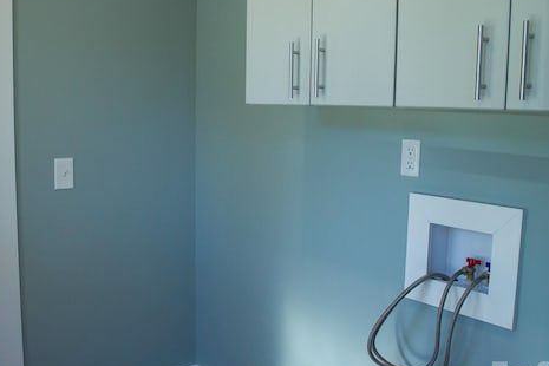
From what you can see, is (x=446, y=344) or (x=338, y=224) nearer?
(x=446, y=344)

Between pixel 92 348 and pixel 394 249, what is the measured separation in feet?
4.84

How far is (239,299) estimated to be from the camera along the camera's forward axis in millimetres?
3017

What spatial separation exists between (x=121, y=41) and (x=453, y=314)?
5.88ft

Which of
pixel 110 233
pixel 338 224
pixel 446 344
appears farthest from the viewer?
pixel 110 233

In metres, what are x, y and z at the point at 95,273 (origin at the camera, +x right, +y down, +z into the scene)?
(-0.79, 0.40, 2.93)

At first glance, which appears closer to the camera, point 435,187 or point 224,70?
point 435,187

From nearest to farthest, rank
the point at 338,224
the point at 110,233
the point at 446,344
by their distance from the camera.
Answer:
1. the point at 446,344
2. the point at 338,224
3. the point at 110,233

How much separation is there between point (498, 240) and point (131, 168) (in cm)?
165

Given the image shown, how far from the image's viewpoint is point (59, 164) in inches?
108

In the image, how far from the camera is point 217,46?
3.01 meters

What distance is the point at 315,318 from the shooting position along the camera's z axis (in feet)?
8.63

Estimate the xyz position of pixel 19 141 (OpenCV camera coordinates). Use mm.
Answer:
(-1015, -167, 2629)

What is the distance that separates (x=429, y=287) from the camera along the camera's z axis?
85.6 inches

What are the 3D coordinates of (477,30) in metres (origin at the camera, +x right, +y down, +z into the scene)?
(0.47, -0.36, 1.60)

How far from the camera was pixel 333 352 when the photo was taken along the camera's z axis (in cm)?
256

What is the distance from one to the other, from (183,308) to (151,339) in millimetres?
211

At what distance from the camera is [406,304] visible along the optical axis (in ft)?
7.50

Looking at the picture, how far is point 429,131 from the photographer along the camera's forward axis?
2161 millimetres

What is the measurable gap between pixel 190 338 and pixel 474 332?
1608 millimetres

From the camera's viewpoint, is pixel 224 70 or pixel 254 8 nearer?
pixel 254 8

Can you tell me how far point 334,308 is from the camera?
2541 mm

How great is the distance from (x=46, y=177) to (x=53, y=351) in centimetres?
75
